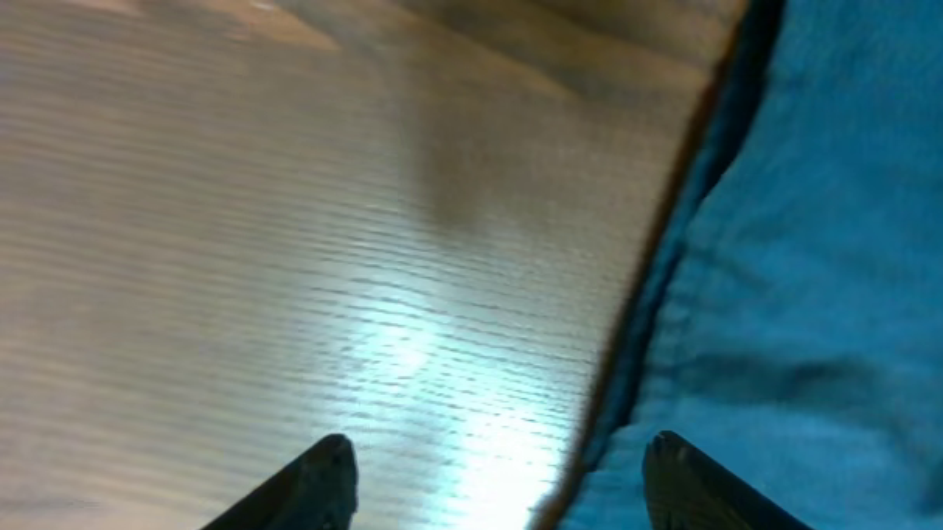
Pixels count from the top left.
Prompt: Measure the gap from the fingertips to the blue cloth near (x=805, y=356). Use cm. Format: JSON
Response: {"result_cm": 15.3}

